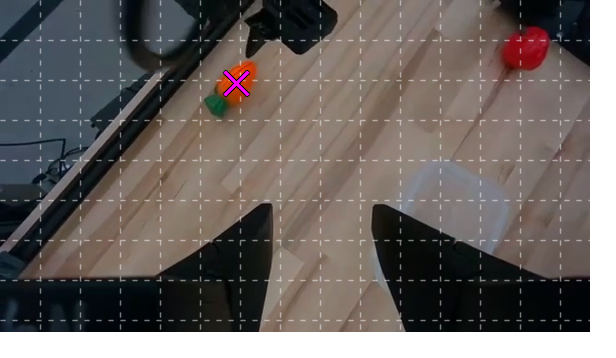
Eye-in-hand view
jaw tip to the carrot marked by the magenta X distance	33.2 cm
